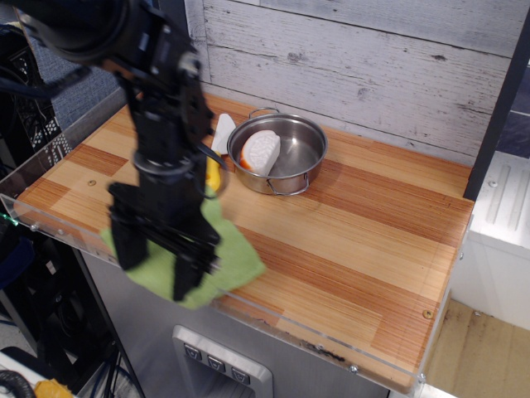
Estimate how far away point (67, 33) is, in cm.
21.9
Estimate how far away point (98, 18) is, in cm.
21.2
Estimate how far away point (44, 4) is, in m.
0.19
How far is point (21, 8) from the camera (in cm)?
20.3
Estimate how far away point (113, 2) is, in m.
0.21
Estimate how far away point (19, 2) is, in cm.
19.6
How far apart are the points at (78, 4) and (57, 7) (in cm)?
1.0
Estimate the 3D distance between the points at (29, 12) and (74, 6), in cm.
2.4
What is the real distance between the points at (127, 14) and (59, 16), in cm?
2.9
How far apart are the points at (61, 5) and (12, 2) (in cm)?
2.5
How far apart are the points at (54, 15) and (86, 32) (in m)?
0.02
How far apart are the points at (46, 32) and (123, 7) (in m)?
0.04
